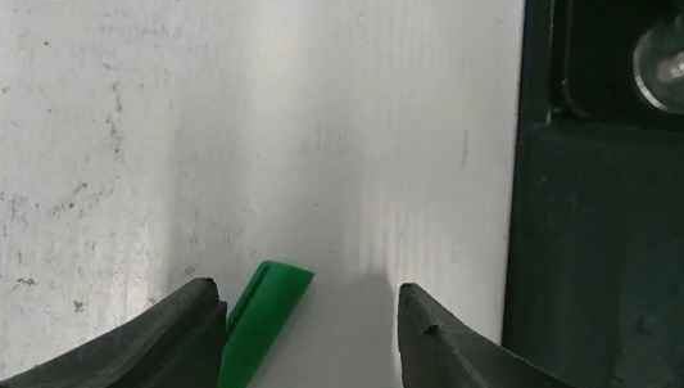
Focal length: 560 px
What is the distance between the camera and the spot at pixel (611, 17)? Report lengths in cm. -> About 17.4 centimeters.
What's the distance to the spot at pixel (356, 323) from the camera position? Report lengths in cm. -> About 16.2 centimeters.
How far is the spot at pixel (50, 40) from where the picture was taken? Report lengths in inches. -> About 6.2 inches.
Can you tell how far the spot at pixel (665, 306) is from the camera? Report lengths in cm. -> About 17.4 centimeters.
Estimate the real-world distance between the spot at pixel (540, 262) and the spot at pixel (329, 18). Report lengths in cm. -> About 9.8 centimeters.
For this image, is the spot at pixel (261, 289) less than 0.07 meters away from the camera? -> No.
